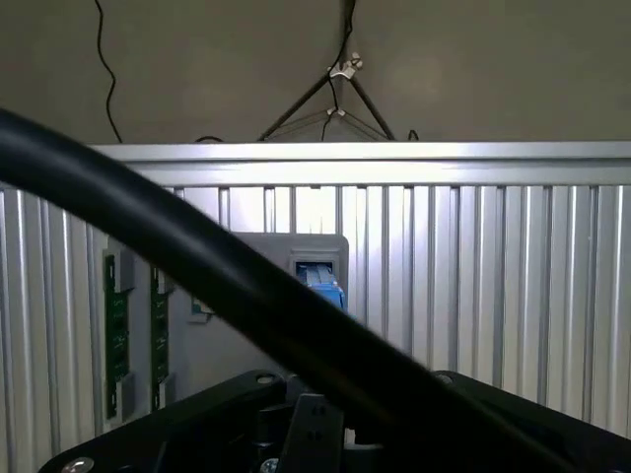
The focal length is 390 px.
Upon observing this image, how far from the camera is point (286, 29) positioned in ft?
3.767

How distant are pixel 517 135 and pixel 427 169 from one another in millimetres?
1010

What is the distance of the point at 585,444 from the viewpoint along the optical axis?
76 millimetres

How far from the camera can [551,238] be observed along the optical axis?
0.337m

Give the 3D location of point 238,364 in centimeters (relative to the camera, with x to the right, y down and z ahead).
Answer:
(-6.6, 10.6, 33.3)

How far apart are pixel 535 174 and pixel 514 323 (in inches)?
5.18

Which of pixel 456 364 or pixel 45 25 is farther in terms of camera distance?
pixel 45 25

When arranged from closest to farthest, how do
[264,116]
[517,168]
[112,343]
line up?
[112,343]
[517,168]
[264,116]

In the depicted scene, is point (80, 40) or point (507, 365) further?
point (80, 40)

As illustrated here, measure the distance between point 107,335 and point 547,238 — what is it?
1.244ft

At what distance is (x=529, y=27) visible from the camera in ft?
3.819

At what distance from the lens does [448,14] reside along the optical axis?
3.805 ft

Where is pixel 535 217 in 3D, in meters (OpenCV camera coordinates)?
(0.192, -0.020, 0.336)

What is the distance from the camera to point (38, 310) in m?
0.344

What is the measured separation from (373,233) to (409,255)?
1.48 inches

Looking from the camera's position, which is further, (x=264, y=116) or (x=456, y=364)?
(x=264, y=116)

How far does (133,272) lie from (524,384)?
14.00 inches

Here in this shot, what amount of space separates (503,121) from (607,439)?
1266 mm

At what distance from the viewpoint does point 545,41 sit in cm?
116.6

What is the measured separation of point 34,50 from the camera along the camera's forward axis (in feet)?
3.811

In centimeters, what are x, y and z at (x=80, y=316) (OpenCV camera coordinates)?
(-21.0, 6.8, 34.3)

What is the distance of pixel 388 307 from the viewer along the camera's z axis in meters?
0.339

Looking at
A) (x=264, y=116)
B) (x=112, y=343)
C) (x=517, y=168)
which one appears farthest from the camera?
(x=264, y=116)
